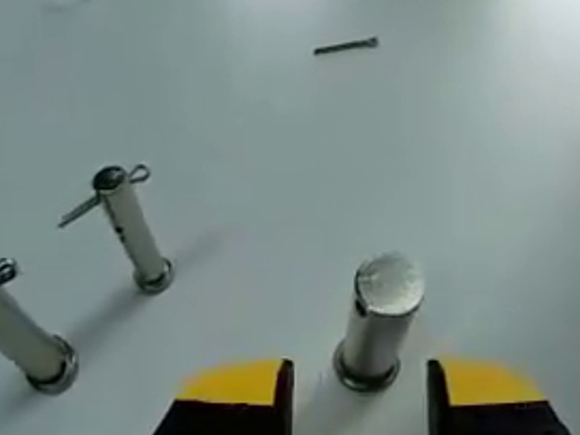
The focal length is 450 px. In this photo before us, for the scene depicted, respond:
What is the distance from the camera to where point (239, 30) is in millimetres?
335

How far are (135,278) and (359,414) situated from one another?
112mm

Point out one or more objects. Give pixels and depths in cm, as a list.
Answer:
- loose cotter pin (344, 41): 32.2 cm

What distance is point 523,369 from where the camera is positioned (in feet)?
0.53

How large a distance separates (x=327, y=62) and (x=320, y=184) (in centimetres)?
11.7

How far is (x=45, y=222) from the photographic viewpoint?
0.706 ft

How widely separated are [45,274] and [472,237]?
8.19 inches

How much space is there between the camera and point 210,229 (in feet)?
0.70

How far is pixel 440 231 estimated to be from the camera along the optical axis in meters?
0.21

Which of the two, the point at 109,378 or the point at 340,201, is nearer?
the point at 109,378

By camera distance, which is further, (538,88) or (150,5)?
(150,5)

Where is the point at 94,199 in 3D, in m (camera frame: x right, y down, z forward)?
(-0.069, -0.005, 0.148)

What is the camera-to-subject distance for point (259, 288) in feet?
0.63

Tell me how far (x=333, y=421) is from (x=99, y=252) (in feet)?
0.43

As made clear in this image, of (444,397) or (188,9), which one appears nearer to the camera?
(444,397)

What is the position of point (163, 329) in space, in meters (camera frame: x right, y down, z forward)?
(-0.054, 0.047, 0.180)

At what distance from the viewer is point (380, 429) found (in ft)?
0.50

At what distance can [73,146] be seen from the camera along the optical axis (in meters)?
0.25
